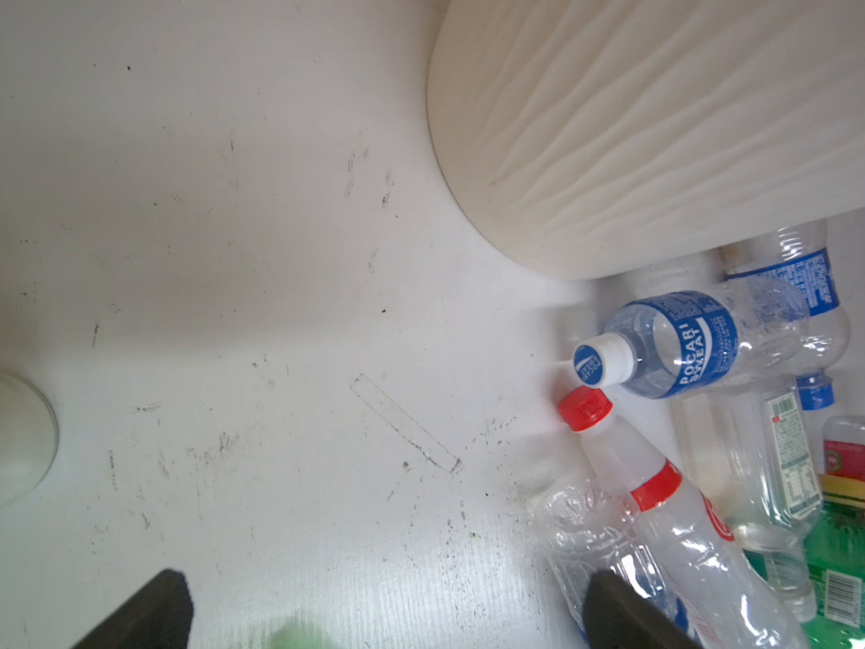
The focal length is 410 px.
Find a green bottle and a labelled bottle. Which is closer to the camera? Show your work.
Green bottle: at (852, 632), depth ≈ 27.8 cm
Labelled bottle: at (682, 339), depth ≈ 24.2 cm
Depths: 24.2 < 27.8
Closer to the camera: labelled bottle
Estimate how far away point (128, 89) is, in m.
0.228
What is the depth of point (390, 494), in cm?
25.0
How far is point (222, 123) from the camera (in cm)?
24.0
